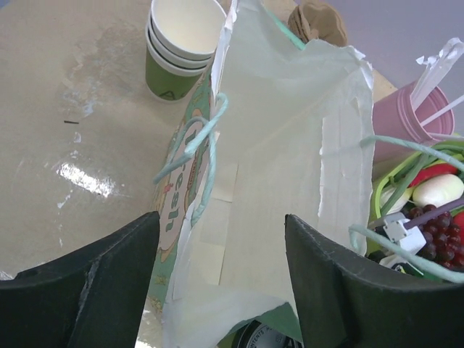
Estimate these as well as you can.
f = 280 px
Please say if the bag at 293,125 is on the left or right of the tool. Answer: right
How far must you still advance to be level with the bag at 293,125? Answer in centimeters. Answer: approx. 15.5 centimeters
